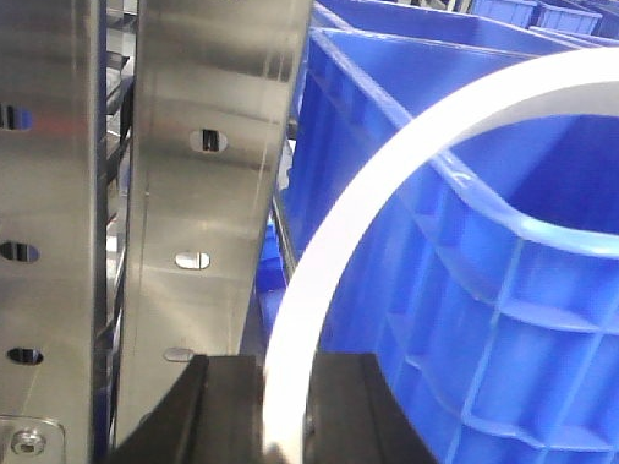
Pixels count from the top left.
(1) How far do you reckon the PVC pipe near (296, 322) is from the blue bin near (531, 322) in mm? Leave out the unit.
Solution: 116
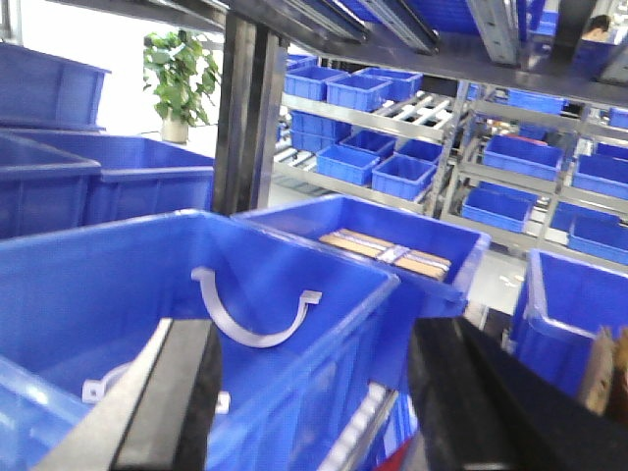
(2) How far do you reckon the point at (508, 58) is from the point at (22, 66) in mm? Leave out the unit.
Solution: 1040
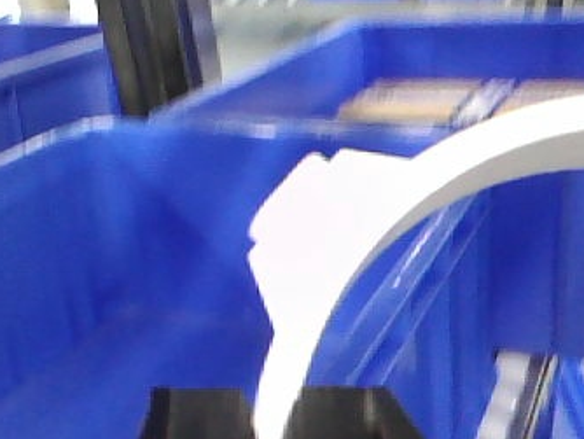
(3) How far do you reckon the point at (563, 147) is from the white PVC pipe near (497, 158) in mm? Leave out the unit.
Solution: 12
